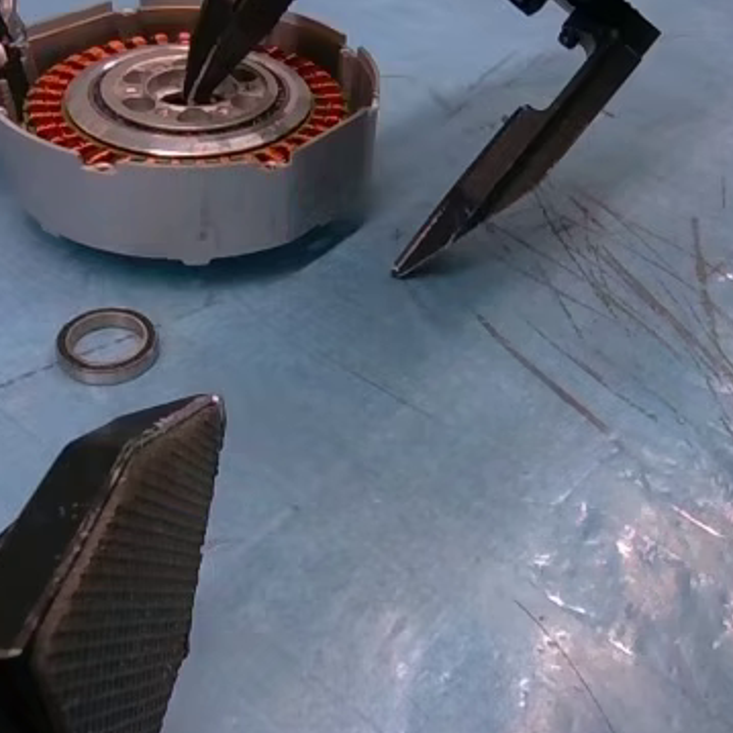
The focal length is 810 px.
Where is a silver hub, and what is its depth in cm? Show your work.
Location: (127, 103)
Opposite edges: (66, 102), (311, 102)
Span in the image = 311 − 66 = 245 px
Physical span ≈ 5.9 cm
Depth = focal length × physical span ÷ span in the image = 810 × 5.9 ÷ 245 = 19.5 cm
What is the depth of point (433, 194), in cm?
23.2
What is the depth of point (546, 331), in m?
0.192
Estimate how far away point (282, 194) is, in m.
0.181
